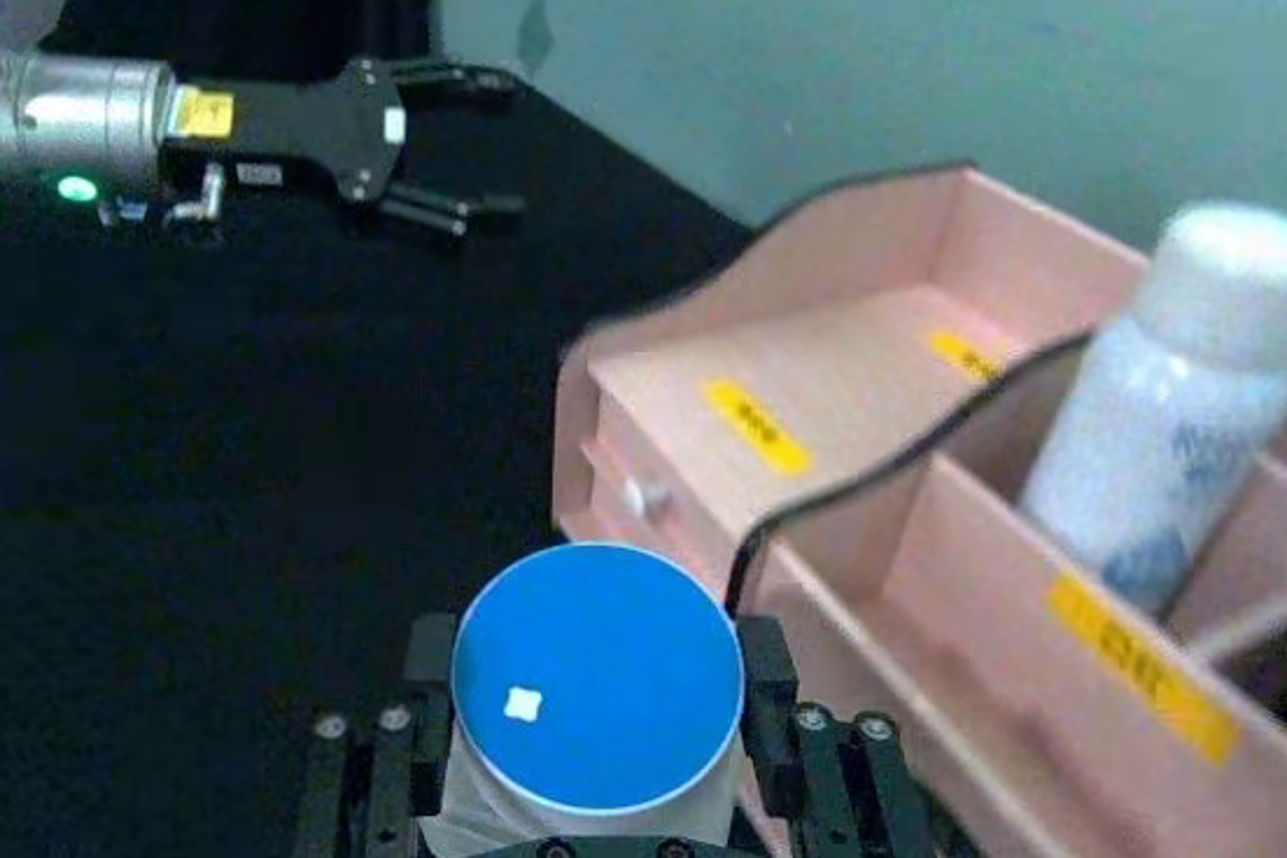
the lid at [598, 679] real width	5 cm.
